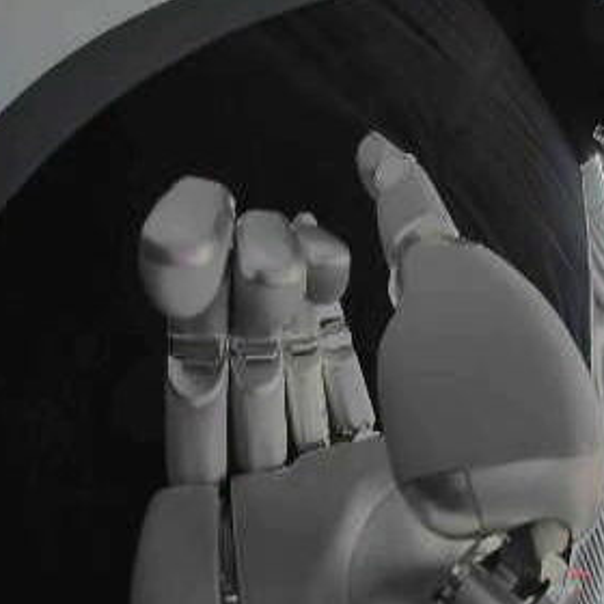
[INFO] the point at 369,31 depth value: 3.0 ft
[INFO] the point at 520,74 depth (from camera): 5.1 ft
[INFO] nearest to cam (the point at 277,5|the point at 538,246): the point at 277,5
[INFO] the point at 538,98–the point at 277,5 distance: 8.9 ft
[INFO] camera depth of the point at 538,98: 5.4 ft
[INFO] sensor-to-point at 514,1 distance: 4.6 ft
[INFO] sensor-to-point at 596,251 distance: 4.9 ft
